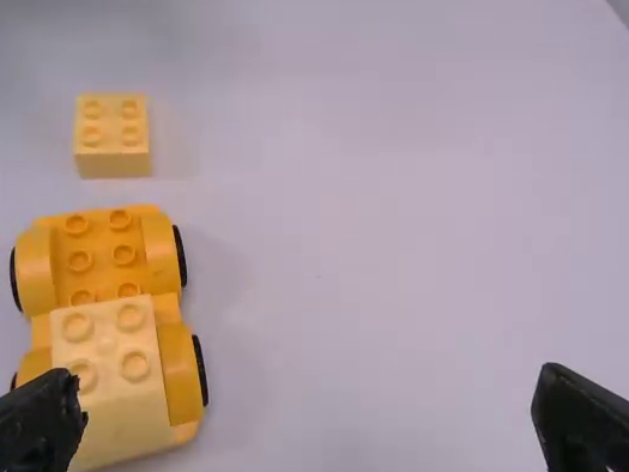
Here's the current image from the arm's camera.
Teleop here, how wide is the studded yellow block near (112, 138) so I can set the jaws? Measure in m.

Around 0.032 m

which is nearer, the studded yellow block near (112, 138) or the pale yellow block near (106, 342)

The pale yellow block

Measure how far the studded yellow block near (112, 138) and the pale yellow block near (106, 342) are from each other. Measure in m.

Around 0.102 m

